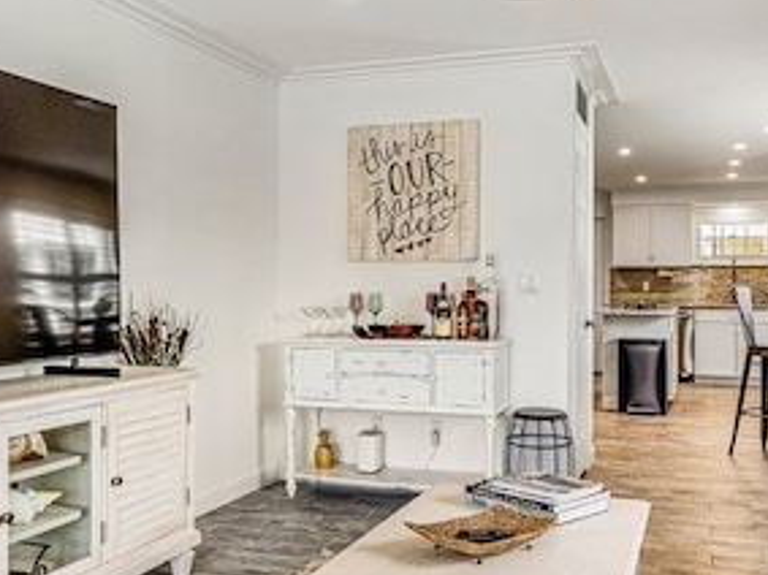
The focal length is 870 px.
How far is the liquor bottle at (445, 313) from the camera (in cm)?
486.7
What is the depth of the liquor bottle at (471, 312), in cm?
484.8
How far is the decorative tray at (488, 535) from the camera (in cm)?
229.1
